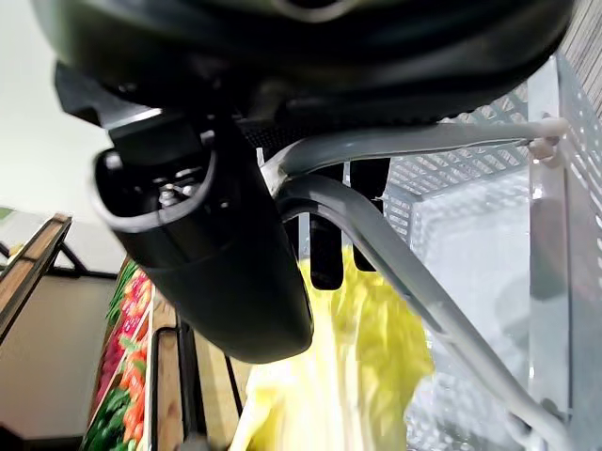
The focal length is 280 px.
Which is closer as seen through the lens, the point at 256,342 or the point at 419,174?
the point at 256,342

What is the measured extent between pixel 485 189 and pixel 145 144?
417 mm

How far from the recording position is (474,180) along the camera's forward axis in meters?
0.378

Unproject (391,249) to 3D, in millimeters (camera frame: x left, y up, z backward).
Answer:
(-28, -4, -85)

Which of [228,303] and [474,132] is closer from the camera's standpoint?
[228,303]

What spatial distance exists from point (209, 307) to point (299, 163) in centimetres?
4.5

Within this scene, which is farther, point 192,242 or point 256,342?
point 256,342

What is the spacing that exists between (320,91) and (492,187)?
0.394 m

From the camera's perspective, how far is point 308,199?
0.084 metres

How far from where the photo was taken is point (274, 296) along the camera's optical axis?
0.070 metres

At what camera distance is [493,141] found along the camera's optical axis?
0.128 metres

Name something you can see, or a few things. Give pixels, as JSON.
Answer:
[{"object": "grey handle", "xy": [375, 235]}]

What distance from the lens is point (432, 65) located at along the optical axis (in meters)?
0.048

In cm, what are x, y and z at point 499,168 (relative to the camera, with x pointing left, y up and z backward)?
(-24.9, 8.3, -35.3)

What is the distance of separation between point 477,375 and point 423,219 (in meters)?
0.343

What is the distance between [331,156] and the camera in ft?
0.259

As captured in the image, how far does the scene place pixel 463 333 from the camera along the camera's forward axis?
0.103m

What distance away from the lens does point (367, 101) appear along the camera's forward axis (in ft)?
0.179
